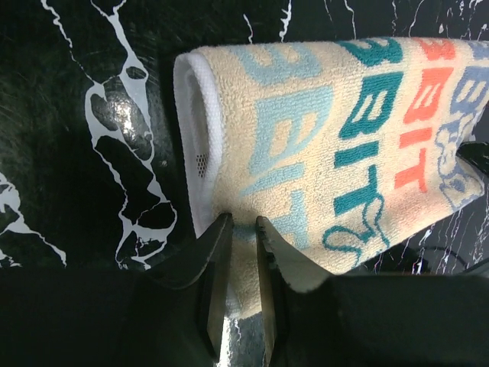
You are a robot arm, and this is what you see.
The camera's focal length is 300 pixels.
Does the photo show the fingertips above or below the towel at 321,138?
below

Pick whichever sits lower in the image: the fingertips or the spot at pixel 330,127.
the fingertips

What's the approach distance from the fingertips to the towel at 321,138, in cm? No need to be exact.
3

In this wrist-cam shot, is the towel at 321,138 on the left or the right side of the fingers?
right

